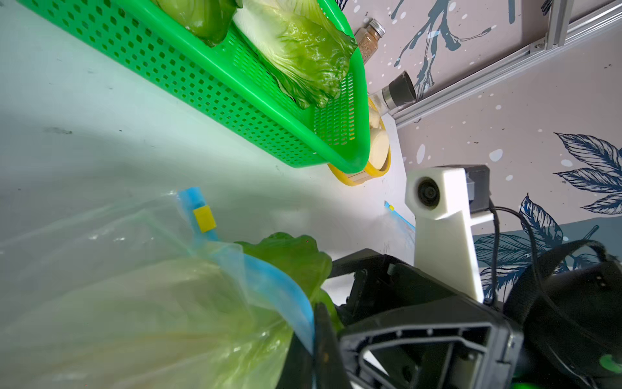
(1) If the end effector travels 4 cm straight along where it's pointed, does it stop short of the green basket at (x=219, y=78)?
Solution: yes
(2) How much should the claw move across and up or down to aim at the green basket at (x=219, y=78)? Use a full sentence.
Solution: You point straight at the green basket at (x=219, y=78) after moving 6.3 cm left and 8.4 cm up.
